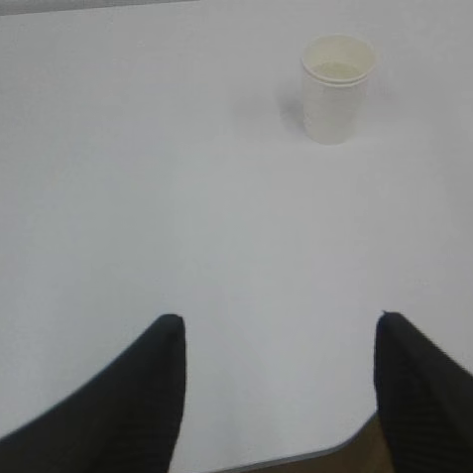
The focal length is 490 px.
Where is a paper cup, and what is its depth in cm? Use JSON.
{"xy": [338, 61], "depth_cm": 47.4}
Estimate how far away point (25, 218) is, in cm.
43.2
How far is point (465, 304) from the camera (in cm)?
38.2
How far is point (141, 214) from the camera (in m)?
0.436
